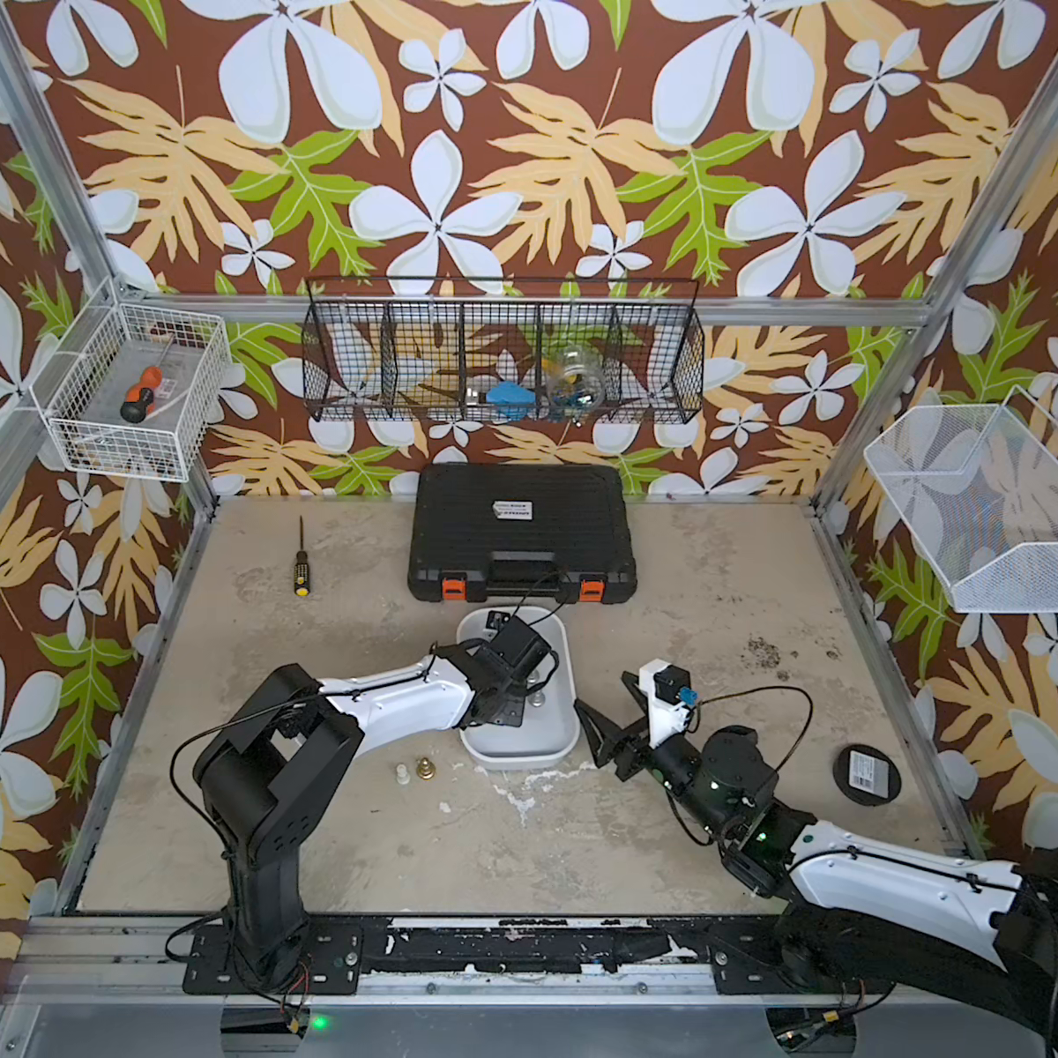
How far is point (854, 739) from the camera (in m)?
0.936
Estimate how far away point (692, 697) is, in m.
0.663
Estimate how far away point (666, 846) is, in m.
0.843
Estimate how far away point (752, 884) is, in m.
0.637
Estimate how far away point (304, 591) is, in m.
1.077
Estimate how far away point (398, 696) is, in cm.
57.6
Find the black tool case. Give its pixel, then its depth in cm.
(492, 530), 110.3 cm
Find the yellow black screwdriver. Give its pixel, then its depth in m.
(301, 563), 1.112 m
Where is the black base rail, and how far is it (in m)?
(741, 955), 0.726 m
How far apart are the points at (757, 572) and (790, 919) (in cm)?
60.2
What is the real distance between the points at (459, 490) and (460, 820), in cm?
58.0
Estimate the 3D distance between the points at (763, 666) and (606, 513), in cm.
35.1
